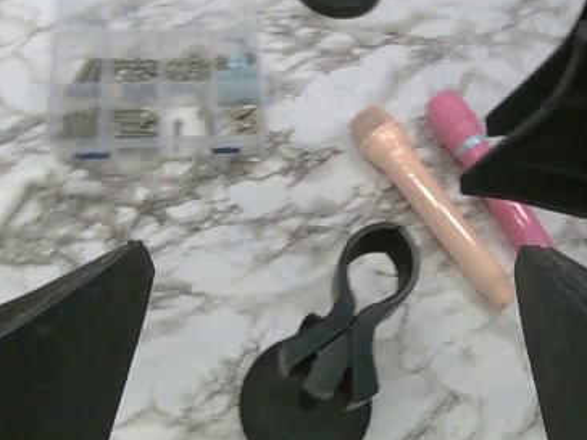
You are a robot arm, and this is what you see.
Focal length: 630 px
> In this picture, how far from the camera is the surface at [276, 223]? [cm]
60.9cm
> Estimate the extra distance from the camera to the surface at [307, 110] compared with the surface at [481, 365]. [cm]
10.2cm
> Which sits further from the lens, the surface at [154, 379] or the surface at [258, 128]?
The surface at [258, 128]
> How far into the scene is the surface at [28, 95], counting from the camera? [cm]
64.5cm
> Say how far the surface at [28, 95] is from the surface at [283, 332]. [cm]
34.5cm
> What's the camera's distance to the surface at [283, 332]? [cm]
56.4cm
